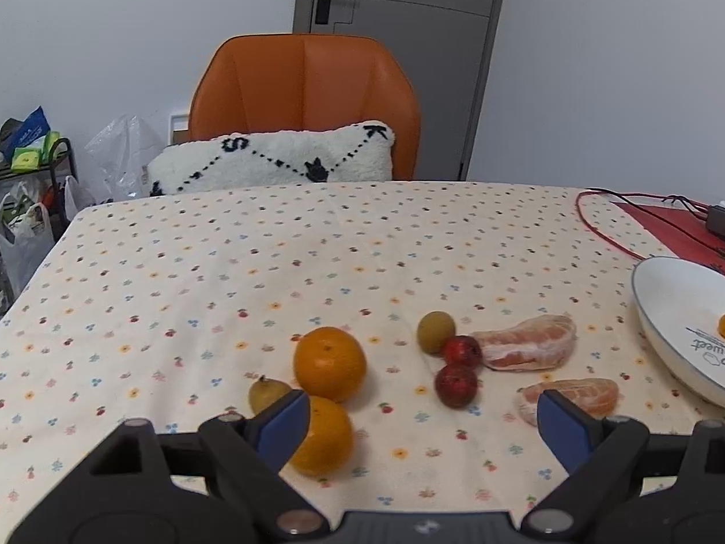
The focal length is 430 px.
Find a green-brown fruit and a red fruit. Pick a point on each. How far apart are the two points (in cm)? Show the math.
Green-brown fruit: pixel (435, 327), depth ≈ 27.4 cm
Red fruit: pixel (454, 384), depth ≈ 23.9 cm
Offset in the image plane ≈ 3.2 cm
Depth offset = 27.4 - 23.9 = 3.5 cm
Straight-line distance = √(offset in the image plane² + depth offset²) = √(3.2² + 3.5²) = 4.7 cm
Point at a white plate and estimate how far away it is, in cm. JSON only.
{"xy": [682, 298], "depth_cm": 37.2}
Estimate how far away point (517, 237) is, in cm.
44.1
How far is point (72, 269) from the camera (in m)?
0.284
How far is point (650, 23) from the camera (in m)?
0.912
